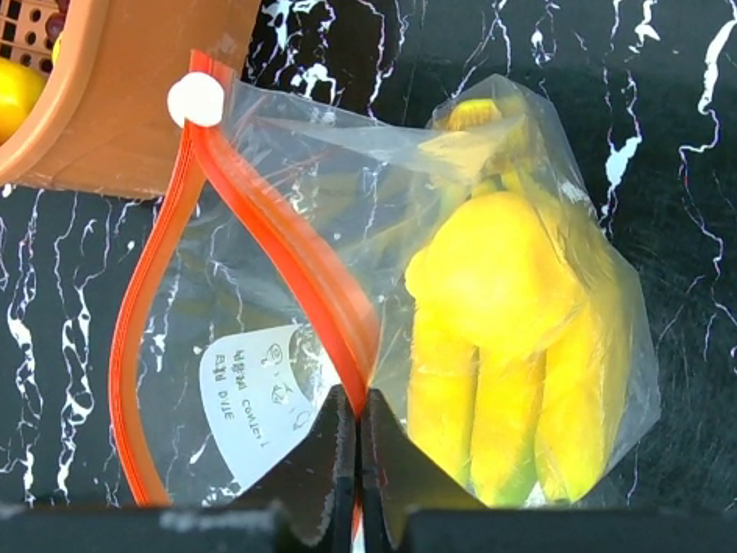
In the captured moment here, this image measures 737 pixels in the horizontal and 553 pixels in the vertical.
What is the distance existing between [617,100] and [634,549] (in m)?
0.351

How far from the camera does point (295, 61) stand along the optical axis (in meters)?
0.400

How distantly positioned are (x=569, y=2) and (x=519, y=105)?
0.062 m

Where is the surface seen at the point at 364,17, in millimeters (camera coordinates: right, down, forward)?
(-3, -159, 387)

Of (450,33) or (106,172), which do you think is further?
(450,33)

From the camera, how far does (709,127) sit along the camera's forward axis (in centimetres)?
32.8

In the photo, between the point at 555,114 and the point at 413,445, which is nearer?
the point at 413,445

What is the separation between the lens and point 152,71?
297 mm

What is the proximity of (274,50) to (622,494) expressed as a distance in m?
0.343

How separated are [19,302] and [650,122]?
1.478 ft

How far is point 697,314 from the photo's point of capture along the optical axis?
32.6cm

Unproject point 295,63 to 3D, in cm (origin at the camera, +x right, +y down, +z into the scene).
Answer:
(-4.7, -13.6, 40.0)

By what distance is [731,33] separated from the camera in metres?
0.327

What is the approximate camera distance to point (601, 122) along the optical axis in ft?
1.129

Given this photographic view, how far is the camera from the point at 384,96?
382 mm

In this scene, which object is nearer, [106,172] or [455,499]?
[455,499]

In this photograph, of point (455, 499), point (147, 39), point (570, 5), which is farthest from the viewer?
point (570, 5)

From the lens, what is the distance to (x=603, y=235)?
0.341 meters

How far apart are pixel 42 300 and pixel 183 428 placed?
0.151 m

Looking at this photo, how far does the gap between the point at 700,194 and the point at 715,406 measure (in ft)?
0.373

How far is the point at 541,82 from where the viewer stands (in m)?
0.355

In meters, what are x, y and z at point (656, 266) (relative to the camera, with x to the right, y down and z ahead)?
(0.157, -0.005, 0.333)

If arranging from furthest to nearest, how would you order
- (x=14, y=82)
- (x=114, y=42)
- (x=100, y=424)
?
(x=100, y=424) → (x=14, y=82) → (x=114, y=42)
